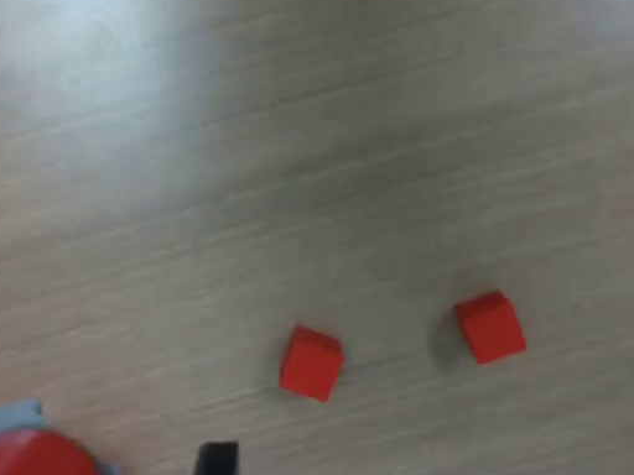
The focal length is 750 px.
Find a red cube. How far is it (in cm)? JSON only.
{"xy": [313, 356], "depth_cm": 36.9}
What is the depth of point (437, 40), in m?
0.374
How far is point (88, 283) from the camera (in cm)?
39.0
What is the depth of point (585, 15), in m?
0.373
